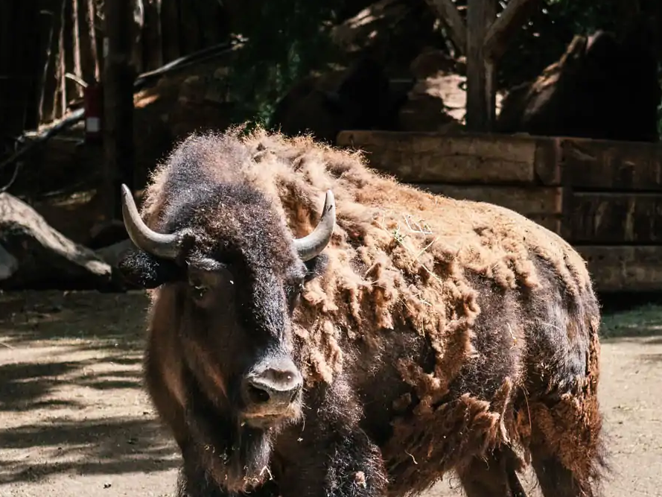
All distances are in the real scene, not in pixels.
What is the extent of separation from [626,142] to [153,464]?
5941 millimetres

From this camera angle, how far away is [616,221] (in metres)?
13.6

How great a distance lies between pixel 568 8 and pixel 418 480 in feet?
52.8

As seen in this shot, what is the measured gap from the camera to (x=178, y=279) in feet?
17.2

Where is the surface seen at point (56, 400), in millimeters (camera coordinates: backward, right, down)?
(-10902, -1732, 961)

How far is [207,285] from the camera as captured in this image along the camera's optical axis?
5.13 meters

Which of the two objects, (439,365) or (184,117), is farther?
(184,117)

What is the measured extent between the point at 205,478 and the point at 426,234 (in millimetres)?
1240

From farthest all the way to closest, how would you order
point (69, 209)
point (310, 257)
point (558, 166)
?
point (69, 209), point (558, 166), point (310, 257)

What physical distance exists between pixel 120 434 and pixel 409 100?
11000 mm

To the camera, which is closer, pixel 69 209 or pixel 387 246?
pixel 387 246

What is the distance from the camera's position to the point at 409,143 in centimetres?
1320

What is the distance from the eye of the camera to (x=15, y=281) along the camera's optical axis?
597 inches

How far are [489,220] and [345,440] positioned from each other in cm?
121

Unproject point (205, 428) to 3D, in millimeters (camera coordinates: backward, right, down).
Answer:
(-5171, -376, 542)

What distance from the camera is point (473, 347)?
5.78 metres

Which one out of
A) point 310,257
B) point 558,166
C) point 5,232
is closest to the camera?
point 310,257

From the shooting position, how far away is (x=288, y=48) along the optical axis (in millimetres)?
18316

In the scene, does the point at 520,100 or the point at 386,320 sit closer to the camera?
the point at 386,320

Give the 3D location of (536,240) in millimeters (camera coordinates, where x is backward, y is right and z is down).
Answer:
(-6285, 752, -30)

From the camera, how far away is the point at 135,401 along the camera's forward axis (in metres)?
10.8

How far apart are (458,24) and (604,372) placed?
3.71m

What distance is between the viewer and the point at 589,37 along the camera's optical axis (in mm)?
17240
